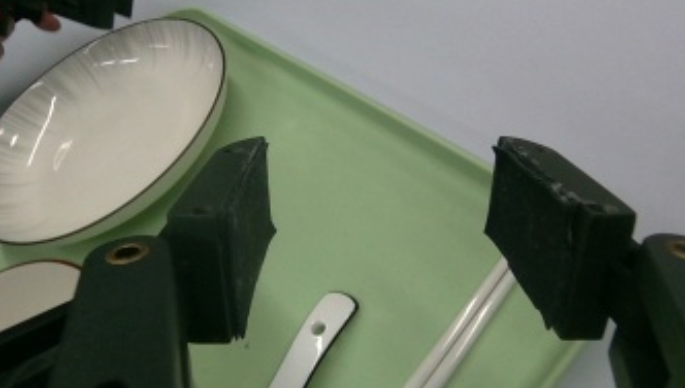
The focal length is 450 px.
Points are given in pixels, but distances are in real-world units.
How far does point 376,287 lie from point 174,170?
0.135 metres

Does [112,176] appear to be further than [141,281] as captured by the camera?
Yes

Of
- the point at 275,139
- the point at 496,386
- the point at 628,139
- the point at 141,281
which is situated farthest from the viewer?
the point at 275,139

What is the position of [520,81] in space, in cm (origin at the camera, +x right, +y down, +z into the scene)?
(9.6, -6.1, 23.7)

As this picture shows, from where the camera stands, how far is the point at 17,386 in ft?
0.211

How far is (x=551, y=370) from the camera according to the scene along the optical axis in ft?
0.493

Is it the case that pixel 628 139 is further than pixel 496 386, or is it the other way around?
pixel 628 139

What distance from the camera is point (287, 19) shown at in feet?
1.116

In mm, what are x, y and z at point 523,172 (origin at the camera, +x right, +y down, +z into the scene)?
(37, -5, 92)

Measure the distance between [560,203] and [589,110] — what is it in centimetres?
16.4

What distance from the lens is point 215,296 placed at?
0.079m

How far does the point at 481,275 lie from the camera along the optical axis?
0.183 meters

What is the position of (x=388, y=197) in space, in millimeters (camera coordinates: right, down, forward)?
(23, 1, 219)

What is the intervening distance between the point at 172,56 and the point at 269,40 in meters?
0.072

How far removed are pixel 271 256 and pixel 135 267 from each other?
0.498ft

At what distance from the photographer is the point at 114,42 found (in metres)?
0.341

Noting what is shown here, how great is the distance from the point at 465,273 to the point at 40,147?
30.3cm

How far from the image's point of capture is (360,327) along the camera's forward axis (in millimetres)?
188

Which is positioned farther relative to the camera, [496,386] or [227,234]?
[496,386]

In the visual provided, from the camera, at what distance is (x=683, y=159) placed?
18.6 cm

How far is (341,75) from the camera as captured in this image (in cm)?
28.5

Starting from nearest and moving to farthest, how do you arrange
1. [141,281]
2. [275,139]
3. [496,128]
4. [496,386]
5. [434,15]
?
[141,281] < [496,386] < [496,128] < [275,139] < [434,15]

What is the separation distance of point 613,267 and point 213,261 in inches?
2.68
